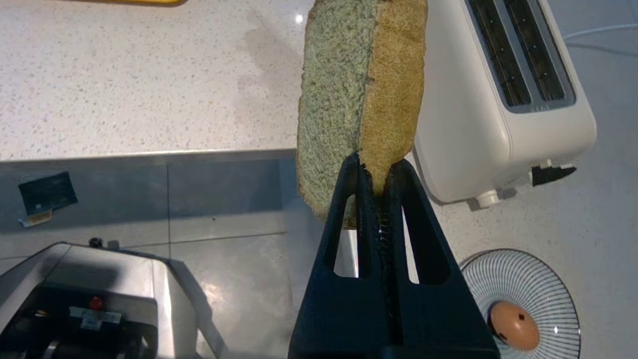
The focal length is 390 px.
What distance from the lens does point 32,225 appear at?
1163 mm

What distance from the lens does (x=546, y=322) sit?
0.461 m

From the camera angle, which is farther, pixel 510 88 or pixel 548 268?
pixel 548 268

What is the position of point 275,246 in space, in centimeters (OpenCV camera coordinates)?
(-14.5, 22.2, 128.4)

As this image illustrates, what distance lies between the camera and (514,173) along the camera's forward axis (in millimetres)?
372

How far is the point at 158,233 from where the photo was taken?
1231mm

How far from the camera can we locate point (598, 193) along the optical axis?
54.9 centimetres

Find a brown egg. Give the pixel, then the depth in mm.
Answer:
[513, 325], 416 mm

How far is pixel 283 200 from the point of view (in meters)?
1.319

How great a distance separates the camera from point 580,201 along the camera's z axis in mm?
539

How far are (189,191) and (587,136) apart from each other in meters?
1.155

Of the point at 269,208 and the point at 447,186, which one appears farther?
the point at 269,208

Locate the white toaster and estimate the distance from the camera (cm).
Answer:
[510,80], 35.5 cm

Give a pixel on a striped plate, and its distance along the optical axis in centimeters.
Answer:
(546,301), 46.4 centimeters

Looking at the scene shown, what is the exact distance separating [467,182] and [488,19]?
0.542 feet

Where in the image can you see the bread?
(360, 74)

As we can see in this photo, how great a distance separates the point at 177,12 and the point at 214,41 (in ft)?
0.188

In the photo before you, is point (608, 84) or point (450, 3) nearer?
point (450, 3)

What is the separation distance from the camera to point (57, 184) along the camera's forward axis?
3.914 ft

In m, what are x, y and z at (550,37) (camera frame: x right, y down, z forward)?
(0.234, -0.144, 0.378)

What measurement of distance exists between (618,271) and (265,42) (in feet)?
1.900
